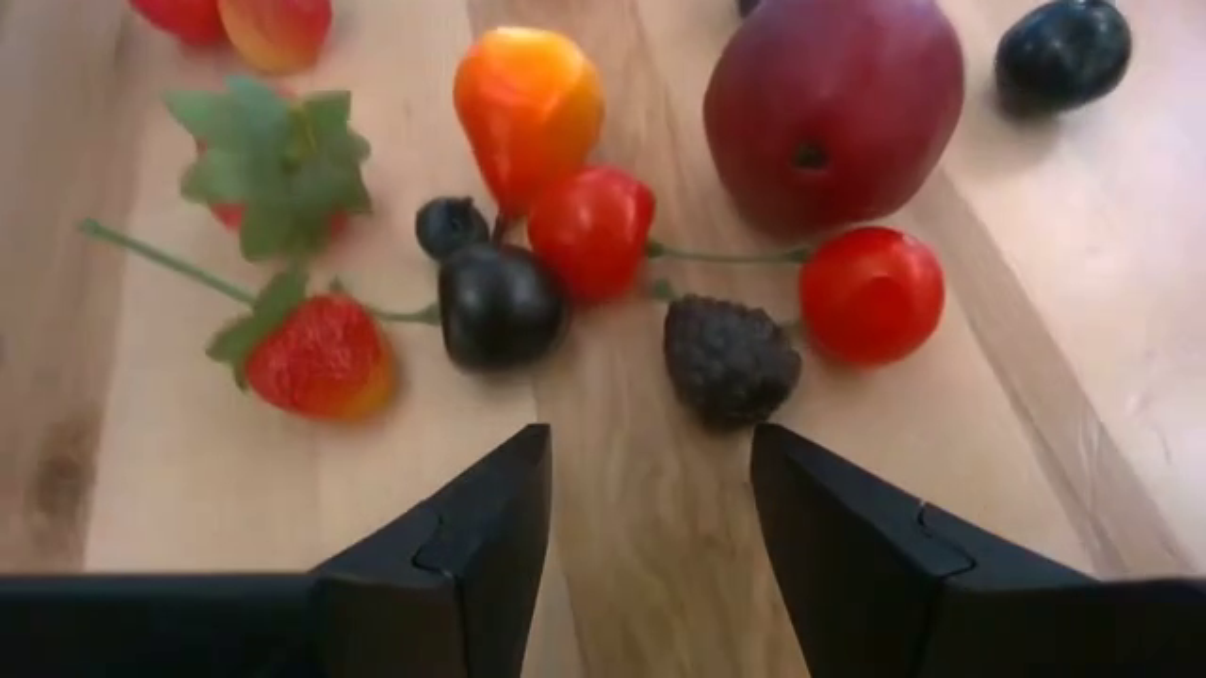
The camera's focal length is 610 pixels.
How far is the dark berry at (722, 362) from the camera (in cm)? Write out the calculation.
True size: about 2.4 cm
Endpoints: (666, 362), (799, 362)
Size in the image = 799 - 666 = 133 px
Depth = focal length * true size / size in the image = 610 * 2.4 / 133 = 11.0 cm
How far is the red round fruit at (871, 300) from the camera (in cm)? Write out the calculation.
True size: about 2.6 cm
Endpoints: (871, 226), (871, 364)
Size in the image = 364 - 226 = 138 px
Depth = focal length * true size / size in the image = 610 * 2.6 / 138 = 11.5 cm
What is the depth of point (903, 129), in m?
0.104
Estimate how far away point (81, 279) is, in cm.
13.7
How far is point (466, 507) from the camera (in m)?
0.072
